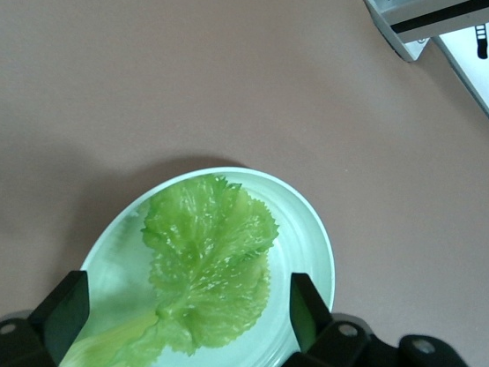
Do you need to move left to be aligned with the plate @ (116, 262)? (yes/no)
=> Yes.
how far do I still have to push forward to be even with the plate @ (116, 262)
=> Approximately 2.1 inches.
